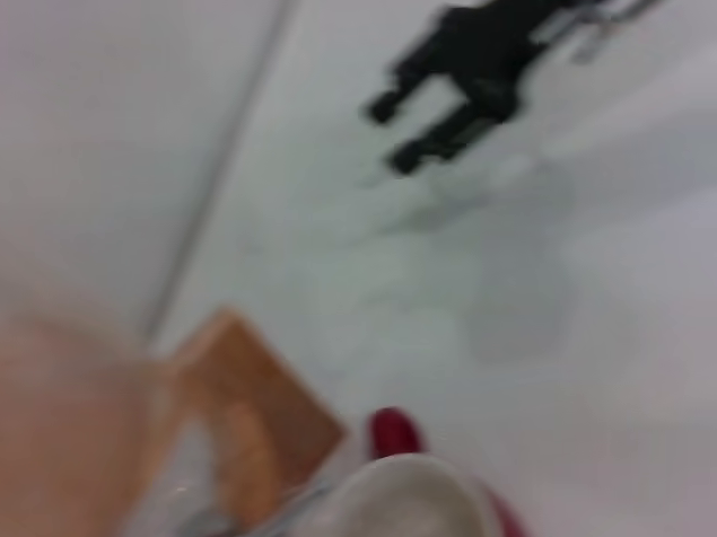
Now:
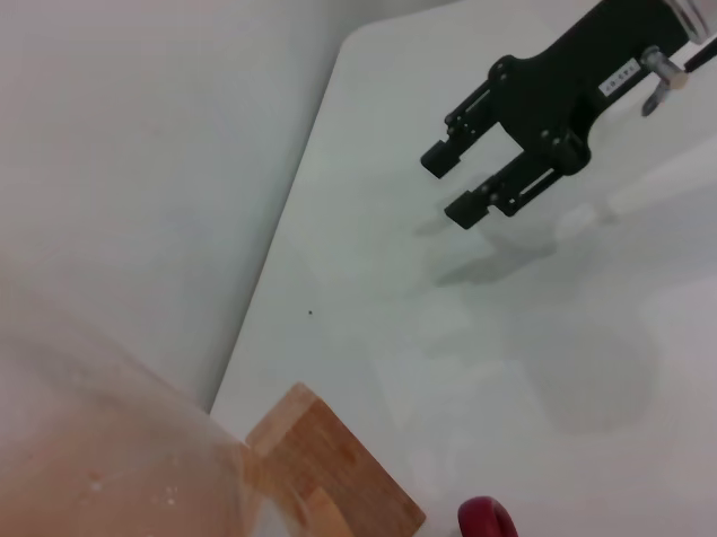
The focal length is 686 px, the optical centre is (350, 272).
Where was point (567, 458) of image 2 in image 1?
[477, 376]
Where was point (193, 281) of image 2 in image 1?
[136, 217]
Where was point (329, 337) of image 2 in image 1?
[268, 272]
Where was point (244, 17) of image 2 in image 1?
out of view
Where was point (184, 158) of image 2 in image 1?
[125, 96]
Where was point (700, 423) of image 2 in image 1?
[595, 343]
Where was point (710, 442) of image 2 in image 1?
[603, 360]
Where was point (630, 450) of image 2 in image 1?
[533, 368]
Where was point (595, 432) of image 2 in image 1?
[503, 353]
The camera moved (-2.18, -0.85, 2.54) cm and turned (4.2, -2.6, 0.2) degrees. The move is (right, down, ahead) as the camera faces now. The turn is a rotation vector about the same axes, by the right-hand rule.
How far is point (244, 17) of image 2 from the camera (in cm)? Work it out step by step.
Same point in image 1: out of view, so can't triangulate
Depth by eye ≈ 56.8 cm
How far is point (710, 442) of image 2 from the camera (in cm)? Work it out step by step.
Same point in image 1: (603, 360)
Lens distortion: small
Without the rotation = (603, 360) rotated by (-4.2, 2.6, -0.2) degrees = (643, 413)
Disparity in x = 643 - 710 = -67 px
Pixels from centre = 643 - 350 = 293 px
Depth = (focal length * move right - pixels from centre * move ahead) / disparity = (686 * (-2.18) - 293 * 2.54) / (-67) = (-1495.48 - 744.22) / (-67) = -2239.7 / (-67) = 33.4 cm
